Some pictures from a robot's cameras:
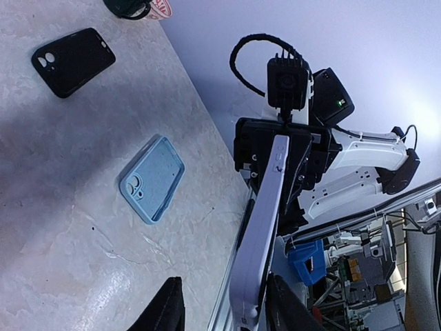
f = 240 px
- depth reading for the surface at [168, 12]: 20.1in
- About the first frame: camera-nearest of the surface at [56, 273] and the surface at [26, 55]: The surface at [56, 273]
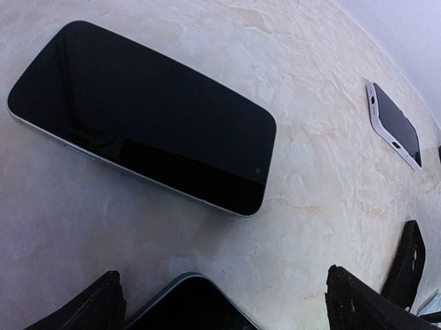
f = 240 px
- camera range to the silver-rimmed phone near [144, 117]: 4.5in
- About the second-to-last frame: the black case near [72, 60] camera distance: 10.5in
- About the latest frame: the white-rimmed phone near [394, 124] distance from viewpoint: 9.8in
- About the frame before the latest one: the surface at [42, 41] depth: 9.0in
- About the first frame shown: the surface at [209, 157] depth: 22.3in
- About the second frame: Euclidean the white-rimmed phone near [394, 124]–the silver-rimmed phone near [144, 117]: 11.4in
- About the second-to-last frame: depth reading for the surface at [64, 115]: 9.5in
